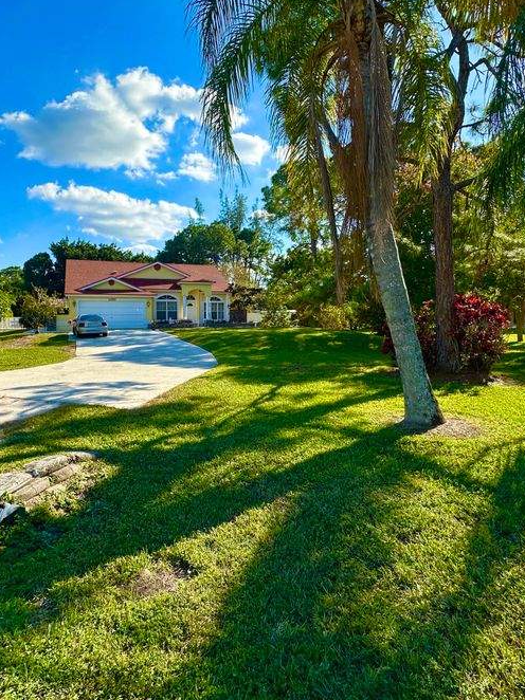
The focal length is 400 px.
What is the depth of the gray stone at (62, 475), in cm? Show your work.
Edges: (50, 480), (80, 466)
Physical size ≈ 34.1 cm
Size in the image = √((80 − 50)² + (480 − 466)²) = 33 px
Distance from the camera = focal length × physical size / size in the image = 400 × 34.1 / 33 = 413.3 cm
